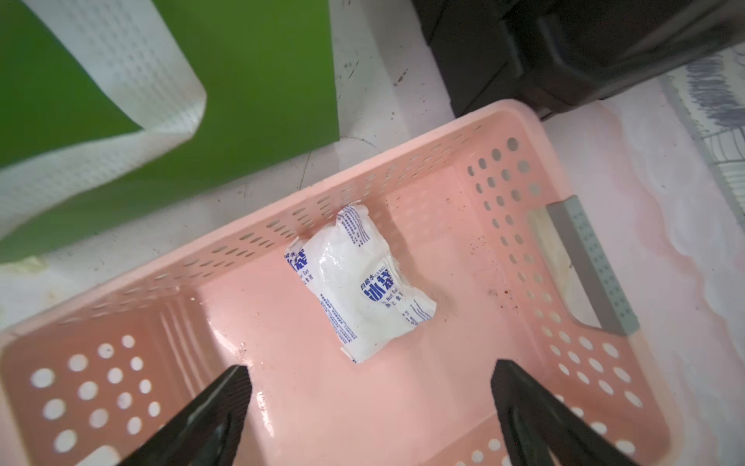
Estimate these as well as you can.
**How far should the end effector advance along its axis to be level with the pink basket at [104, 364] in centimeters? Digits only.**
3.9

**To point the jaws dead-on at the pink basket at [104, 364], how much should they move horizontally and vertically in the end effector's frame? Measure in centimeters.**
15.6 to the left, 4.7 down

